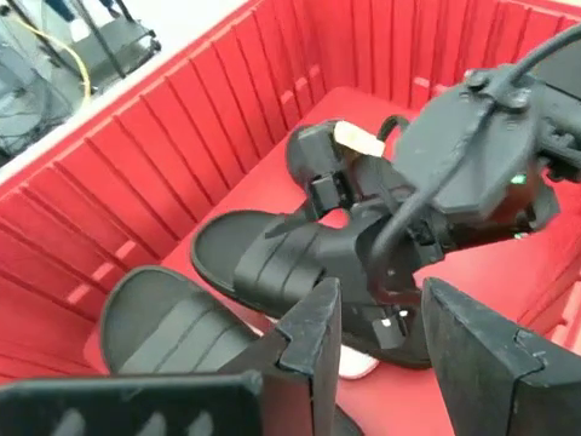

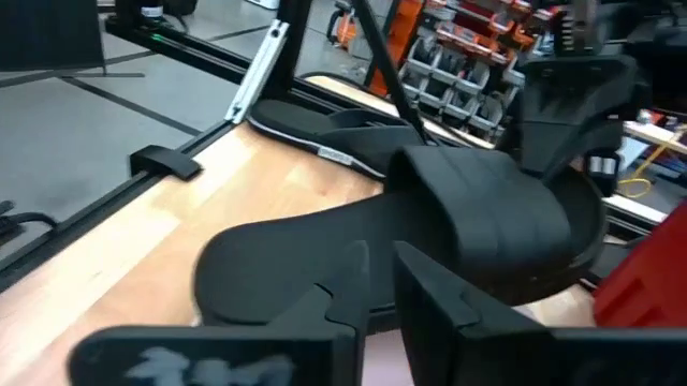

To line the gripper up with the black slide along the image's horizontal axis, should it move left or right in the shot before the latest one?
Left.
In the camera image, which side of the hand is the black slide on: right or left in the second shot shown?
Right.
